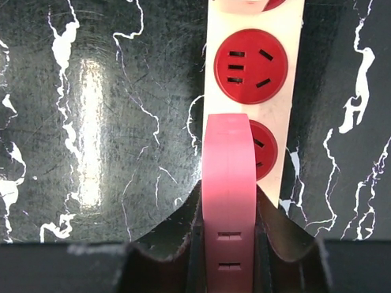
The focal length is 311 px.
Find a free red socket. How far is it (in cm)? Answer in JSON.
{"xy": [251, 66], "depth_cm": 15.3}
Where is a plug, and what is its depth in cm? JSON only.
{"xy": [228, 192], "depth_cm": 9.7}
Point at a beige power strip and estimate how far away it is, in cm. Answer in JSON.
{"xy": [289, 35], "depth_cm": 14.9}
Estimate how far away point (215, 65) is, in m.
0.154
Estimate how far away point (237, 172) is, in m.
0.097
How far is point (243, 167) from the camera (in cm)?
9.8
